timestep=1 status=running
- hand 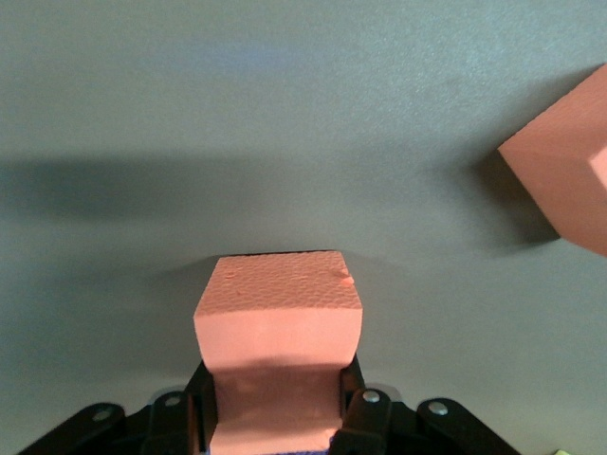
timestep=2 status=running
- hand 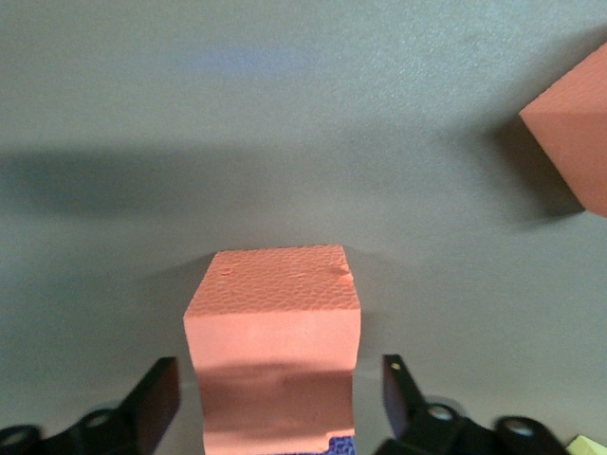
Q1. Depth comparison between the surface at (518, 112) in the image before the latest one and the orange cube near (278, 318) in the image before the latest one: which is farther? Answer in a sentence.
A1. Of the surface at (518, 112) in the image before the latest one and the orange cube near (278, 318) in the image before the latest one, the more distant from the viewpoint is the surface at (518, 112) in the image before the latest one.

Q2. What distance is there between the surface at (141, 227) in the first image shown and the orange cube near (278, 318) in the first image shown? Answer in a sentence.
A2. As the crow flies, the surface at (141, 227) in the first image shown to the orange cube near (278, 318) in the first image shown is 0.099 m.

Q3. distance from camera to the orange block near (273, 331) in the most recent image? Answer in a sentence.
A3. Relative to the camera, the orange block near (273, 331) in the most recent image sits at a depth of 0.119 m.

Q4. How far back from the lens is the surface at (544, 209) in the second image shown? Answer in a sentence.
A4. The photo places the surface at (544, 209) in the second image shown at a depth of 0.173 m.

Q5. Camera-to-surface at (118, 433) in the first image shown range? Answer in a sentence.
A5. By my estimate, the surface at (118, 433) in the first image shown is 0.104 m from the camera.

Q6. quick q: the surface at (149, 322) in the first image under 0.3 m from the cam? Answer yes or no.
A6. yes

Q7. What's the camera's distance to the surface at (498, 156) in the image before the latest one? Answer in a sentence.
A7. Seen from the camera, the surface at (498, 156) in the image before the latest one lies at a depth of 0.175 m.

